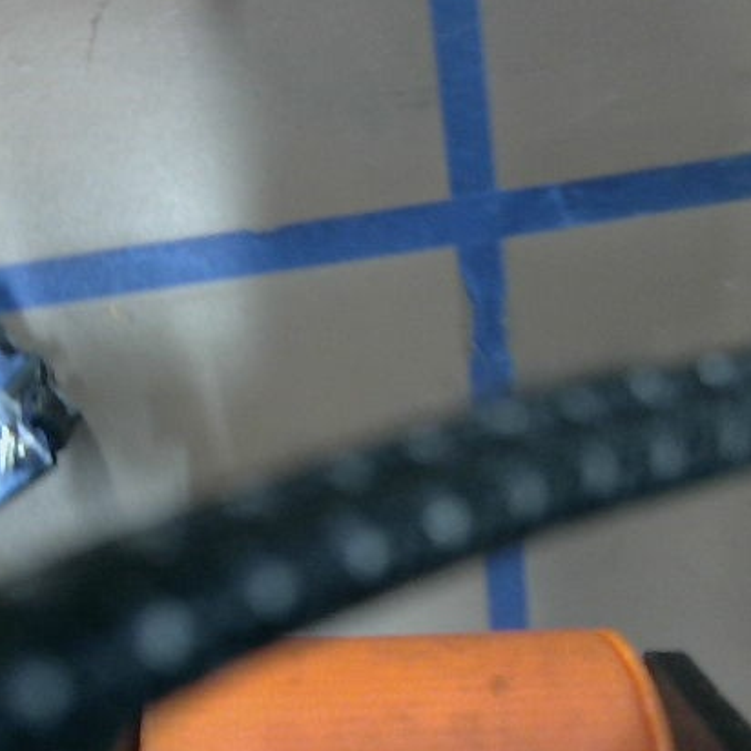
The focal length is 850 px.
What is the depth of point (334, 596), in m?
0.175
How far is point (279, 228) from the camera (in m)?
0.180
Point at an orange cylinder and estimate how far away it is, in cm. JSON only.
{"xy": [536, 720], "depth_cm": 12.3}
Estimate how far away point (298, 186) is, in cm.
17.7
